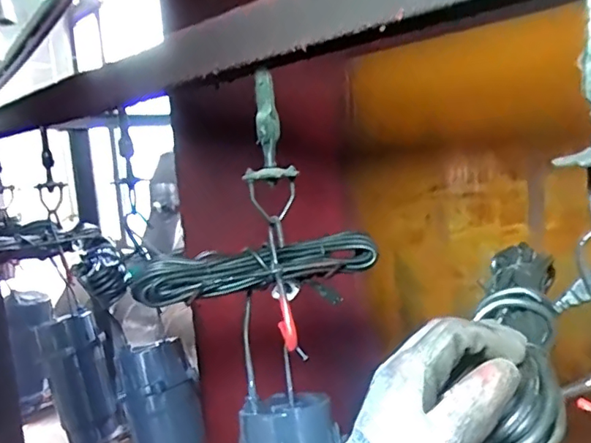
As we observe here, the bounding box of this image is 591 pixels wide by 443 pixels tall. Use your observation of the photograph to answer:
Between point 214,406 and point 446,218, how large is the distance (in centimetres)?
76.5

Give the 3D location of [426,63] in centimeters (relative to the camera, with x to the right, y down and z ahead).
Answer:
(34.8, -42.0, 142.6)

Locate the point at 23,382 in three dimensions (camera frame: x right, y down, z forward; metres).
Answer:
(-0.761, 0.451, 1.494)

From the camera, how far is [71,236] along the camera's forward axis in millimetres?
1318

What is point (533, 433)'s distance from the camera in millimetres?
323

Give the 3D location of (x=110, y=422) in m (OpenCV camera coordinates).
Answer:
(-0.456, 0.495, 1.315)

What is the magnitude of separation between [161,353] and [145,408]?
0.338 ft

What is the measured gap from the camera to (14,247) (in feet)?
3.993

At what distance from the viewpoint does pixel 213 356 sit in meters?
1.355

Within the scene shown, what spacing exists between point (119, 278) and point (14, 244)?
1.708ft

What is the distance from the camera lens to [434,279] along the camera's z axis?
1448mm

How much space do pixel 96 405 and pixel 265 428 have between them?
0.829 metres

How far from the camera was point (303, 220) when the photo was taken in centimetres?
171.8

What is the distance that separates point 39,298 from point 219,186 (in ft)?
2.049

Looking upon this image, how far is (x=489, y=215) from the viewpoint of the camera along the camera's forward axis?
50.94 inches

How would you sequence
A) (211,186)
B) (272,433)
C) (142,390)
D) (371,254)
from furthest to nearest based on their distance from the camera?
(211,186), (142,390), (371,254), (272,433)

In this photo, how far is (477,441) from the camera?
1.000 feet

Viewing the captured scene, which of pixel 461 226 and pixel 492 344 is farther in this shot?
pixel 461 226

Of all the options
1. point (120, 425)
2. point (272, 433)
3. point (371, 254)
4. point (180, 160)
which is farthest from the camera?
point (180, 160)

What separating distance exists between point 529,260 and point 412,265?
0.946m

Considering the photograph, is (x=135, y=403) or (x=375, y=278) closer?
(x=135, y=403)

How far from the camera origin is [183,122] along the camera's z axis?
1.294m

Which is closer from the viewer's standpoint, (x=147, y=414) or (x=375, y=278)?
(x=147, y=414)
